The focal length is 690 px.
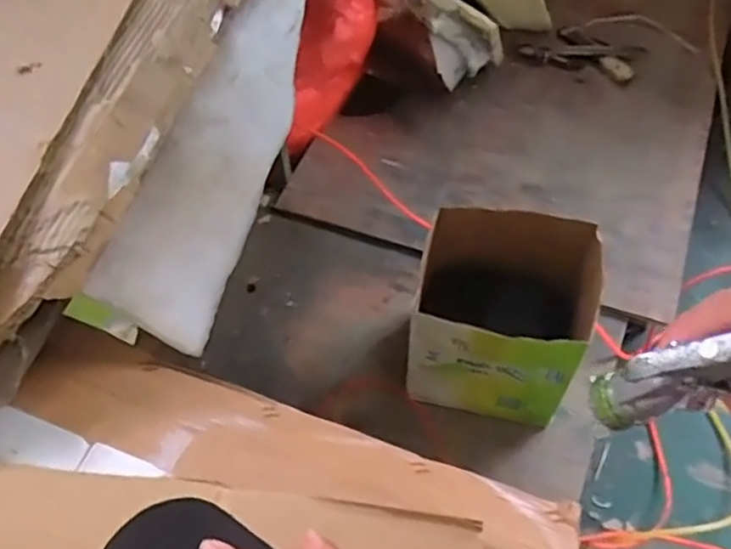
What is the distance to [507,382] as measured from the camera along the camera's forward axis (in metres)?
1.02

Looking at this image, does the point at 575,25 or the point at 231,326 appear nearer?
the point at 231,326

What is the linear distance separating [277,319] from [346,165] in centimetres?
35.3

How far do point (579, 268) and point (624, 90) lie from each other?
63.6 cm

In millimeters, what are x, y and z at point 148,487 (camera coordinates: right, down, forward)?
(-157, 153, 494)

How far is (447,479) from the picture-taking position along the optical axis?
544 millimetres

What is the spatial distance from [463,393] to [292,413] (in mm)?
558

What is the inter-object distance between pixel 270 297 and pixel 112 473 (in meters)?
0.79

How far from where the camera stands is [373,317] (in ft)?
4.18

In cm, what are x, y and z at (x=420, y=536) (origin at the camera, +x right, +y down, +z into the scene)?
(3.8, 18.1, 47.4)

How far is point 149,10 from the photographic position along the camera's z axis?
0.61 m

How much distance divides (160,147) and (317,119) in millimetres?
815

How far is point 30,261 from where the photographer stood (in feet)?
1.65

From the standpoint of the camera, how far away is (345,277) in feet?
4.27

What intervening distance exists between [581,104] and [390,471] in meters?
1.16

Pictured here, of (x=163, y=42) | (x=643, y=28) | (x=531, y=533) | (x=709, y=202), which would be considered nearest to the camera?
(x=531, y=533)

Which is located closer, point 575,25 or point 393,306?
point 393,306

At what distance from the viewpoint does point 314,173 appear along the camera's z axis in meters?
1.39

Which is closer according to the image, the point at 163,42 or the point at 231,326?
the point at 163,42

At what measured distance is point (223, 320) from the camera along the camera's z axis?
1.21 m

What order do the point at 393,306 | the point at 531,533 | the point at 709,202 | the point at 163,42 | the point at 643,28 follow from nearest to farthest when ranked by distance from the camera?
the point at 531,533
the point at 163,42
the point at 393,306
the point at 709,202
the point at 643,28

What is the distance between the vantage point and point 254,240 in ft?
4.37

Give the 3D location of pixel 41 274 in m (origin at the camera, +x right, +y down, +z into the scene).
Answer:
(-0.239, 0.000, 0.504)
